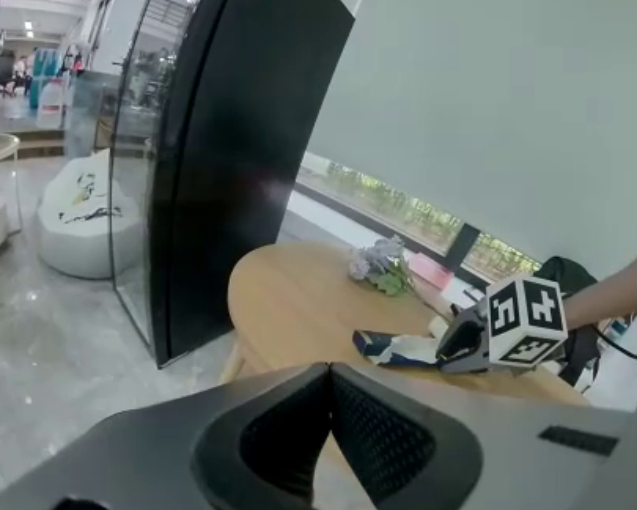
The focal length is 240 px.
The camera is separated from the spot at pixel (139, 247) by 46.8 centimeters.
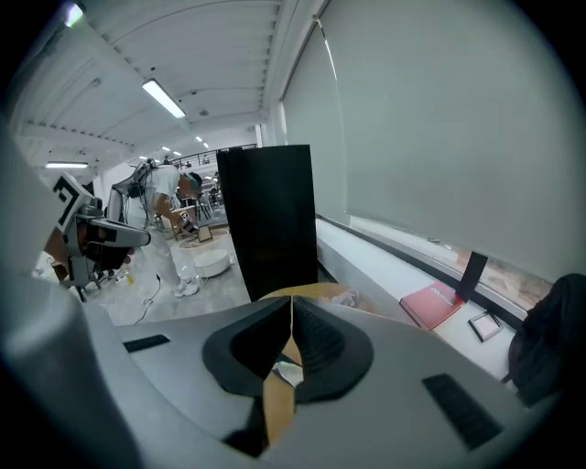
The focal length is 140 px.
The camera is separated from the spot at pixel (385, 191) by 65.9 centimeters.
